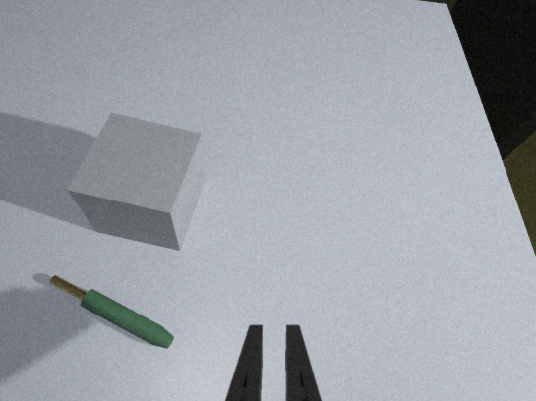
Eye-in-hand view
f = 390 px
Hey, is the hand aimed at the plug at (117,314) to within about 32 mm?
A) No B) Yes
A
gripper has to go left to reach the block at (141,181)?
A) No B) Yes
B
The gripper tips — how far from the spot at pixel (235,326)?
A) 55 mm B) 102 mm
A
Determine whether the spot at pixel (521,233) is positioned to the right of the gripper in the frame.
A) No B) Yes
B
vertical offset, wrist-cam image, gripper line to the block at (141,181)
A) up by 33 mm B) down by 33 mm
A
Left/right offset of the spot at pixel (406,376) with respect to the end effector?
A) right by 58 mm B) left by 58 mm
A
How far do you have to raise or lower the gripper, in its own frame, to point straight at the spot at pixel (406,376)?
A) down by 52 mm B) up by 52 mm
A
